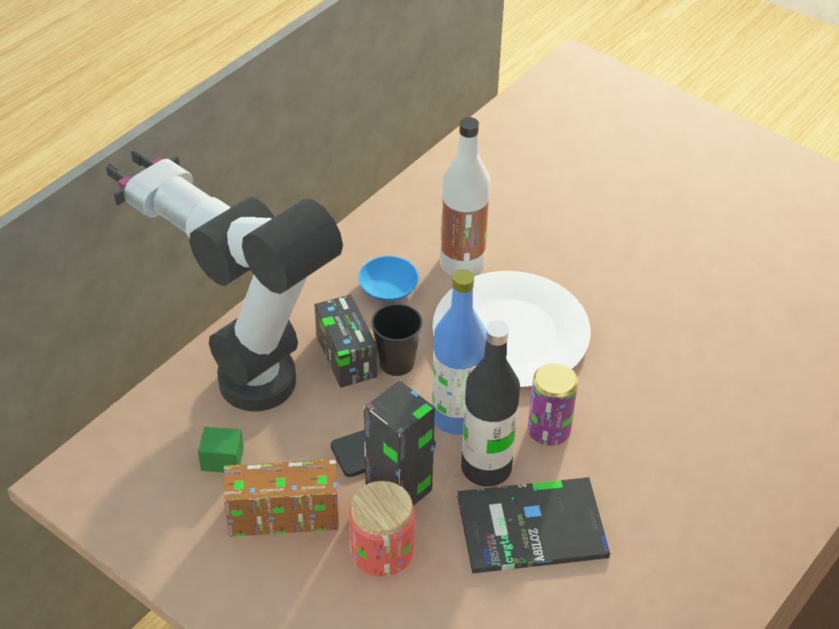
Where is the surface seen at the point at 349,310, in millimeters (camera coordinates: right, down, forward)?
(-109, -6, 2230)

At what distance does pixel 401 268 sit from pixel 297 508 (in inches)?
21.42

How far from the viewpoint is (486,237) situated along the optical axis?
2363mm

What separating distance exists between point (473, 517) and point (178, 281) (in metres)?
0.75

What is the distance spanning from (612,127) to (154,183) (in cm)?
95.9

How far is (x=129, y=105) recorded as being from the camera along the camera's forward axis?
4104 millimetres

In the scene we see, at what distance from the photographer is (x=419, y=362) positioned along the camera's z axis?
2260mm

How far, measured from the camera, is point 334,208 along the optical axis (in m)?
2.79

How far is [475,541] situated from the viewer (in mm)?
2014

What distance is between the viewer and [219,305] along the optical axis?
2620 mm

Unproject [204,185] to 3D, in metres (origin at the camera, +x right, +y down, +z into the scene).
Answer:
(-0.363, -0.218, 2.407)

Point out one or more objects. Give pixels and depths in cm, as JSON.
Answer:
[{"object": "jar", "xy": [382, 528], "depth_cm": 190.6}, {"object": "book", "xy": [532, 525], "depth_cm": 203.5}]

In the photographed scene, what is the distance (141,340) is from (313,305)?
34.1 cm

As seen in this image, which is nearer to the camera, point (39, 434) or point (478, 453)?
point (478, 453)

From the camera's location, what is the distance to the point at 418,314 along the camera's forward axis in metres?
2.20

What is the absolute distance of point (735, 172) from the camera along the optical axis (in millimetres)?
2585

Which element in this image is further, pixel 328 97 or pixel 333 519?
pixel 328 97
